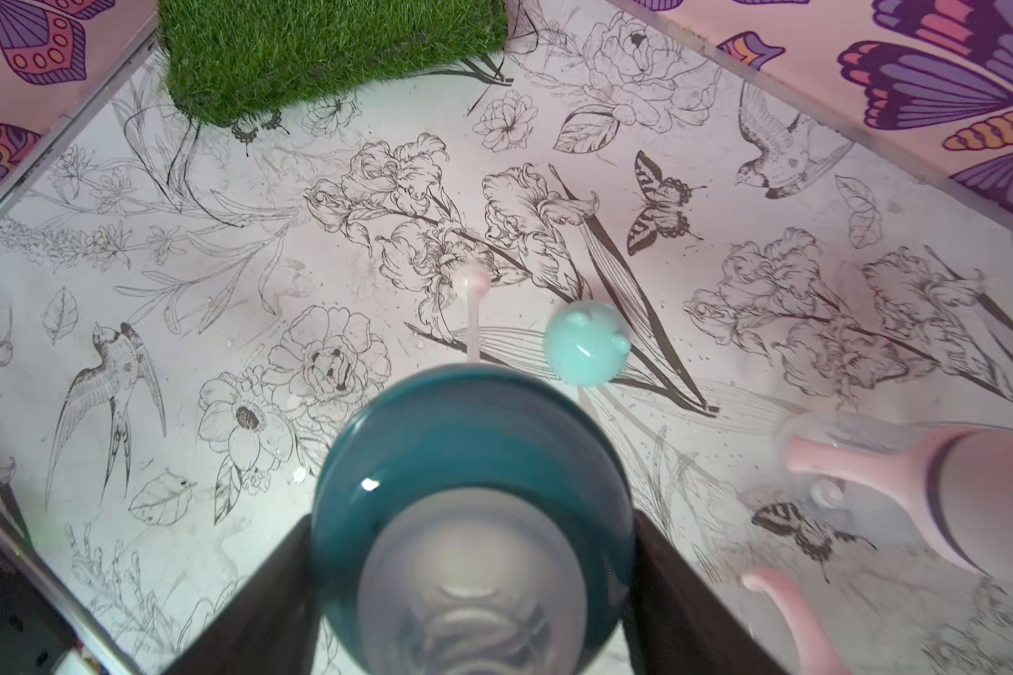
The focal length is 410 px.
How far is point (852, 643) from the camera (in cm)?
30.8
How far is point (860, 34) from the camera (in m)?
0.350
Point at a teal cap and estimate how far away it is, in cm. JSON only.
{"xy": [586, 342], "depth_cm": 31.0}
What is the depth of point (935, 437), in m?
0.220
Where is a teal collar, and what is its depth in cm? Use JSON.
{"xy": [465, 431], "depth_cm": 7.5}
